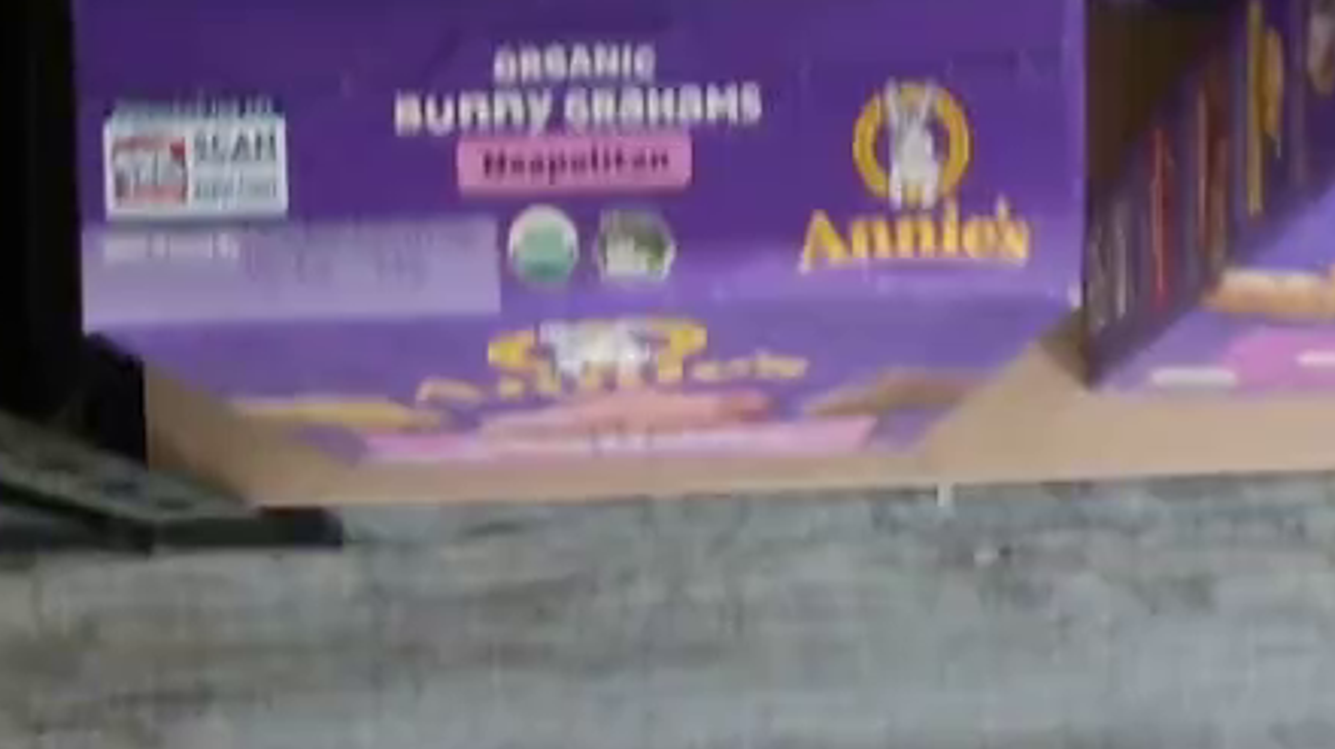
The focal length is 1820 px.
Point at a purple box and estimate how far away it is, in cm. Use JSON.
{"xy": [483, 222], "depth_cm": 24.7}
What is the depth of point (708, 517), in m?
0.520
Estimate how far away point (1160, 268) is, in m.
0.369
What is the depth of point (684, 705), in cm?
51.7
